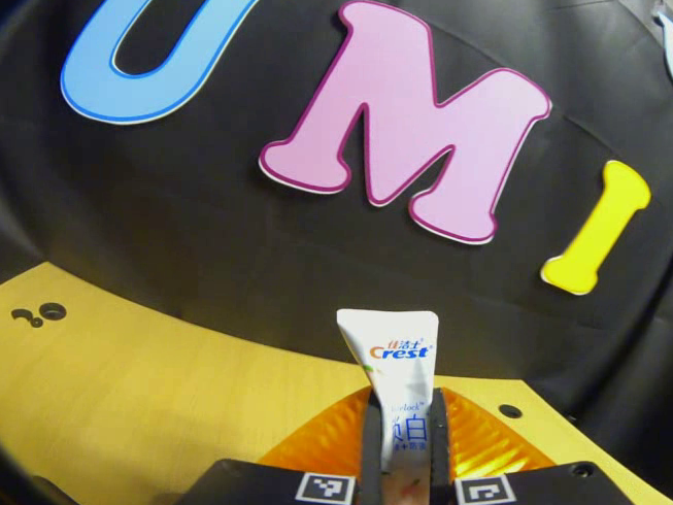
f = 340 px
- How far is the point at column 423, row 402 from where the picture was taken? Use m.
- 0.117m
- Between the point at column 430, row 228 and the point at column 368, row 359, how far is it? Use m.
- 0.375m
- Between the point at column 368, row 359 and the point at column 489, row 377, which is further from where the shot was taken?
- The point at column 489, row 377
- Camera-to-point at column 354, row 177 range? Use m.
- 0.435m
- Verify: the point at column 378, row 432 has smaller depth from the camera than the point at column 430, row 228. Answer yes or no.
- Yes
